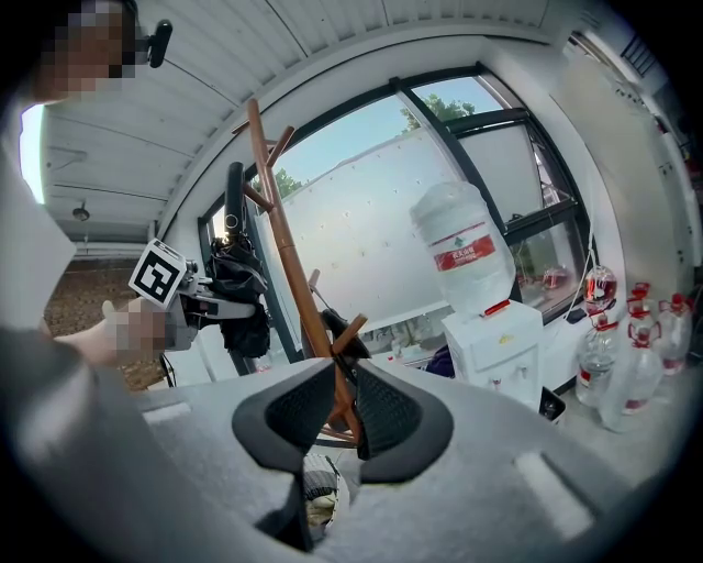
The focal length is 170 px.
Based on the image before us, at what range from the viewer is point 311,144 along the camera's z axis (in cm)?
124.8

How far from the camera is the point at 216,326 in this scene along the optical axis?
1542 mm

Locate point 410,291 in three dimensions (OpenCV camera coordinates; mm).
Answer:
(425, 104, 1050)

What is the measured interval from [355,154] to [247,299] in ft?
4.413

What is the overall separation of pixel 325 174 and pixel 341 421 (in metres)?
1.431

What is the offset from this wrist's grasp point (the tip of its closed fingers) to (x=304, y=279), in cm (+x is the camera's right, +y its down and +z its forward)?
(-6.2, -4.7, 17.0)

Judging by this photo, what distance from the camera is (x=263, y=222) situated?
140.3 cm

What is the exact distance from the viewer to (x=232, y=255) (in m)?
0.208

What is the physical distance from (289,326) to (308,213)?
36.76 inches

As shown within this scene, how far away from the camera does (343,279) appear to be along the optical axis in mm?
1190

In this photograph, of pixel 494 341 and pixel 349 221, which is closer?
pixel 494 341

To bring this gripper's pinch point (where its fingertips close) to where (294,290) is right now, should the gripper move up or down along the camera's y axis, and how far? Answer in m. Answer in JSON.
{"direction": "up", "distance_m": 0.028}

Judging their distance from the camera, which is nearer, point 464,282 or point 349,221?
point 464,282

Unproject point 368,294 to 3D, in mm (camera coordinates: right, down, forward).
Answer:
(159, 125, 1139)

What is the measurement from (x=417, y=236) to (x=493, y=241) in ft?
2.051

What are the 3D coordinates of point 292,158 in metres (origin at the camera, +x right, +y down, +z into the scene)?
(-0.483, -1.075, 1.313)

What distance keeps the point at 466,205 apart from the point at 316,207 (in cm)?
104.8

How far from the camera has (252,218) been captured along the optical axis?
1365 mm

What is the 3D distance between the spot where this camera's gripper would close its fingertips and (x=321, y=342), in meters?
0.170

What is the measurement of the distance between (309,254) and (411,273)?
0.757 metres

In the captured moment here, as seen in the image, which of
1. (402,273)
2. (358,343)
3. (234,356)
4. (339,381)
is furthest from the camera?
(234,356)

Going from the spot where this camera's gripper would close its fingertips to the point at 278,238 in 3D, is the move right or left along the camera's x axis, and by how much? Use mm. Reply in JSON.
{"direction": "left", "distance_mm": 110}

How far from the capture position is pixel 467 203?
414 millimetres

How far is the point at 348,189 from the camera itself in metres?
1.138

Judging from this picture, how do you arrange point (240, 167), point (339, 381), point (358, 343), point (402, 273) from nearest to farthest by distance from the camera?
1. point (240, 167)
2. point (339, 381)
3. point (358, 343)
4. point (402, 273)

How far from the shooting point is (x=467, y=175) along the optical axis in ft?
2.758

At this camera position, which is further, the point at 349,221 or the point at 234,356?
the point at 234,356
